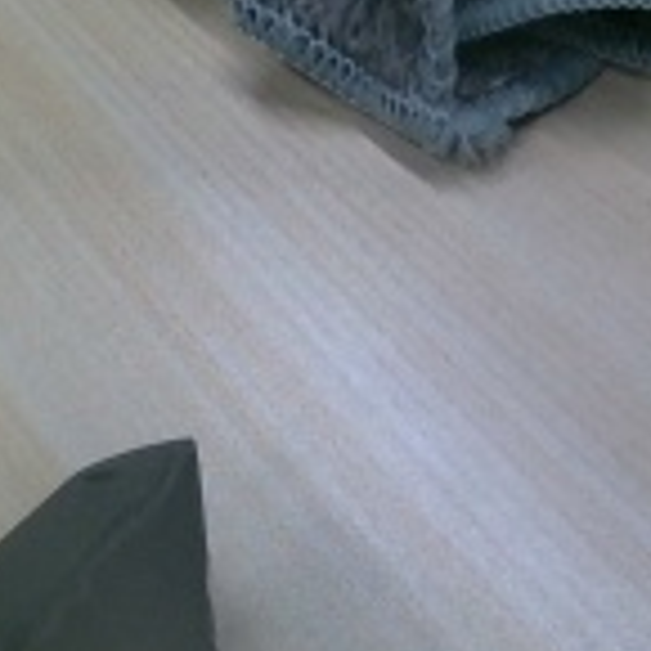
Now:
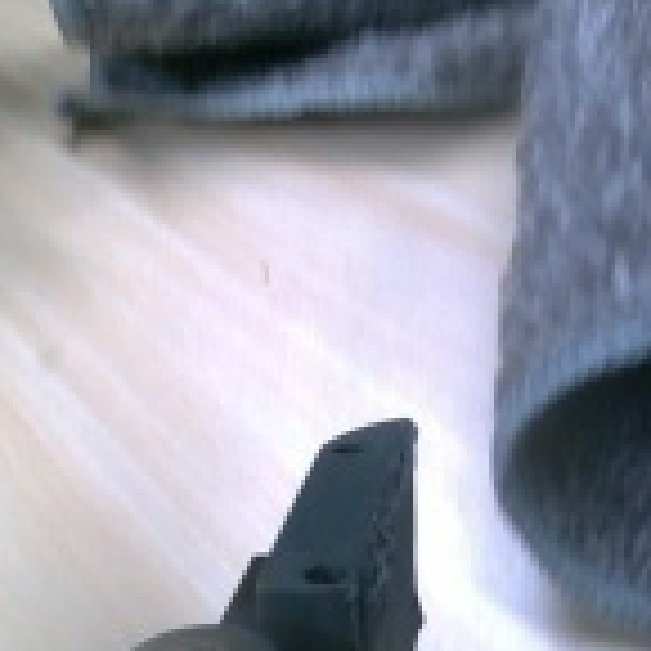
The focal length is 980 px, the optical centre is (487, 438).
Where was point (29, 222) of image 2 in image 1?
out of view
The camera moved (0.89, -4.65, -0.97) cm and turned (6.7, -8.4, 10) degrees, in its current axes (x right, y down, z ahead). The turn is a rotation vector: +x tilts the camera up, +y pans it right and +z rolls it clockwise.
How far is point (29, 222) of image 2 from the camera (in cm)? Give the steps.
Match in image 1: out of view, so can't triangulate
Depth by eye ≈ 23.5 cm
